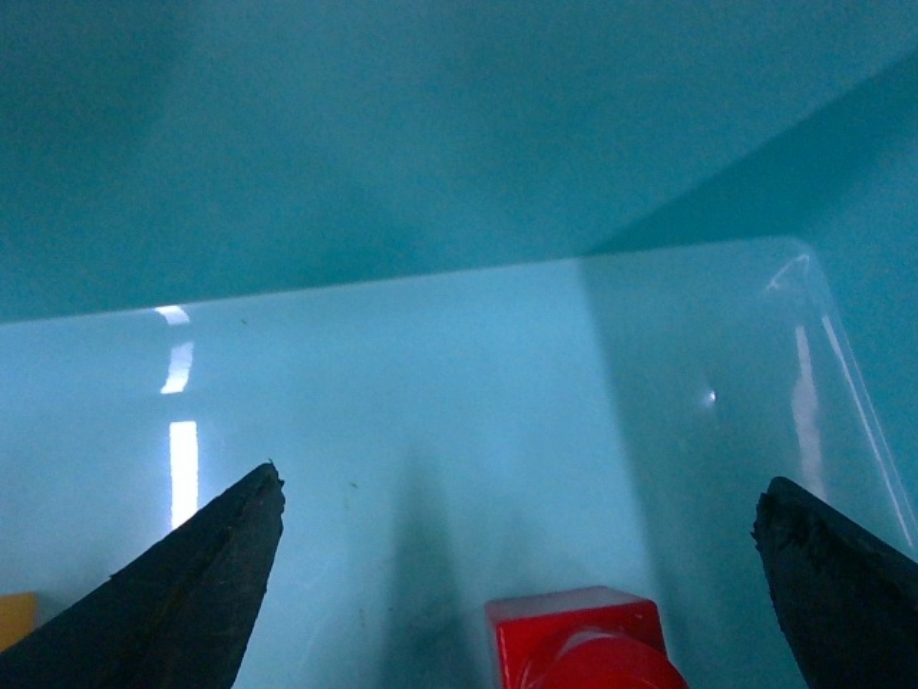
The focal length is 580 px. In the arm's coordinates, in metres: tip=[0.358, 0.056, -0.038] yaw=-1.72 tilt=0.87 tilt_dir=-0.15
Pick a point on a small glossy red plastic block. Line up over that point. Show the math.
Small glossy red plastic block: at (584, 638)
Where the gripper would land: (501, 512)
Offset right in the picture ≈ 0.011 m
Offset up in the picture ≈ -0.024 m
Picture right, in the arm's axes = (cos(yaw), sin(yaw)) = (cos(-1.72), sin(-1.72)) = (-0.149, -0.989)
Picture up, in the arm's axes = (-sin(yaw), cos(yaw)) = (0.989, -0.149)
Move = offset right × picture right + offset up × picture up = 0.011 × (-0.149, -0.989) + (-0.024) × (0.989, -0.149) = (-0.025, -0.007) m
Target = tip + move = (0.358, 0.056) + (-0.025, -0.007) = (0.333, 0.049) m
Length of the move = √((-0.025)² + (-0.007)²) = 0.026 m
Already lined up (within 0.02 m)? 0.026 ≥ 0.02, so no
